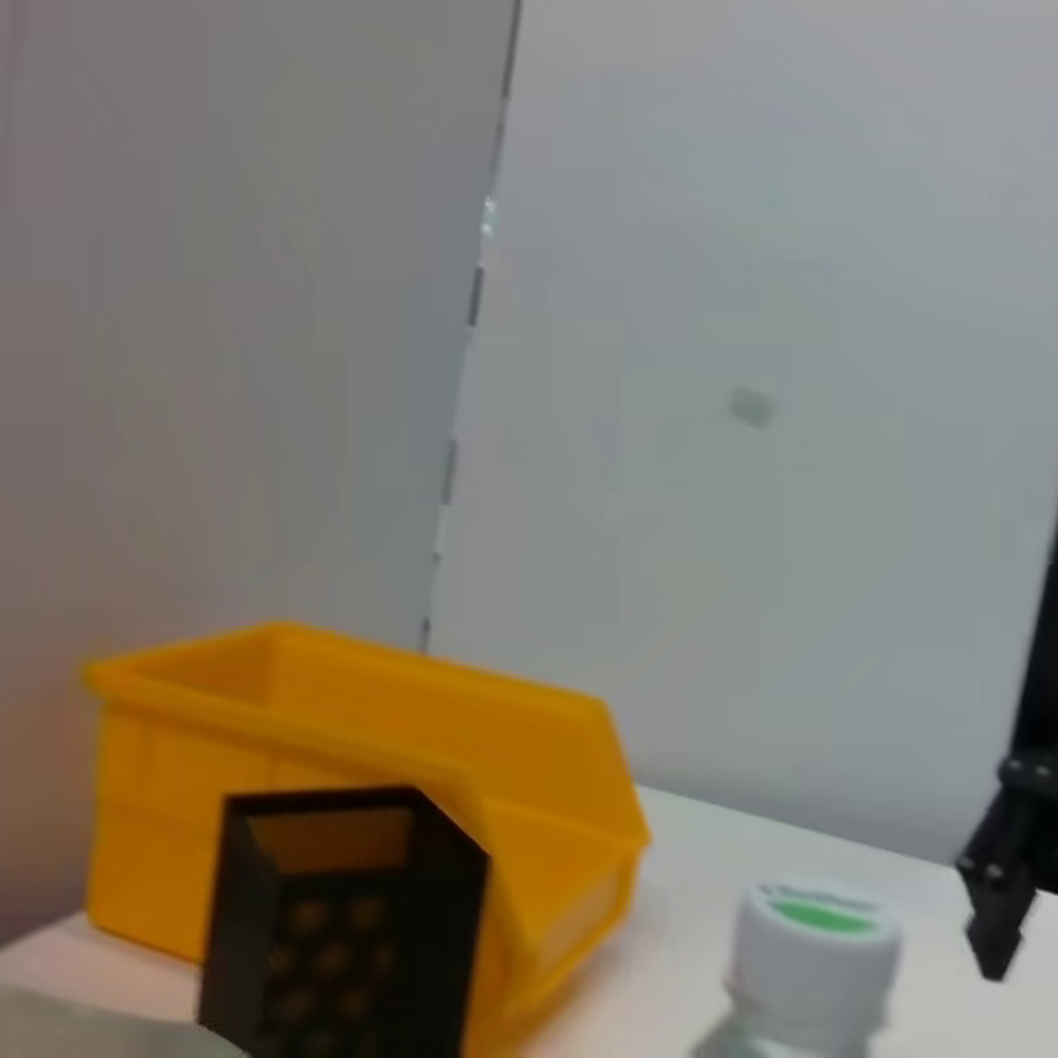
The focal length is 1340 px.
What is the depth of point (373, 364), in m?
0.801
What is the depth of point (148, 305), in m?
0.615
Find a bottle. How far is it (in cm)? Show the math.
Location: (814, 946)
Endpoints: (733, 960), (884, 1008)
Size in the image = sqrt((884 - 733)^2 + (1008 - 960)^2) = 158 px
Real size: about 2.9 cm
Depth = focal length * real size / size in the image = 1340 * 2.9 / 158 = 24.6 cm
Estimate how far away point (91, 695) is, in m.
0.632
